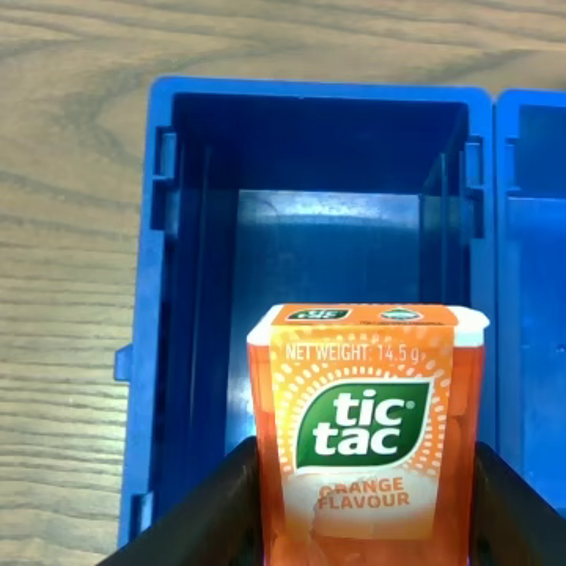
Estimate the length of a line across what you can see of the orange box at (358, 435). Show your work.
Actual span ≈ 3.4 cm
Edge pixels: (258, 435), (475, 435)
Span in pixels = 475 − 258 = 217 px
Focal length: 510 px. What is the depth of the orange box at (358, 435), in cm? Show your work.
Distance = focal length × actual span ÷ span in pixels = 510 × 3.4 ÷ 217 = 8.0 cm
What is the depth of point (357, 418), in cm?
7.8
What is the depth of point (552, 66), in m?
0.24
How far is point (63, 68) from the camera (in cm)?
23.2
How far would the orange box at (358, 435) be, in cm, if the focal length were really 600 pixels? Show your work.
Distance = focal length × actual span ÷ span in pixels = 600 × 3.4 ÷ 217 = 9.4 cm
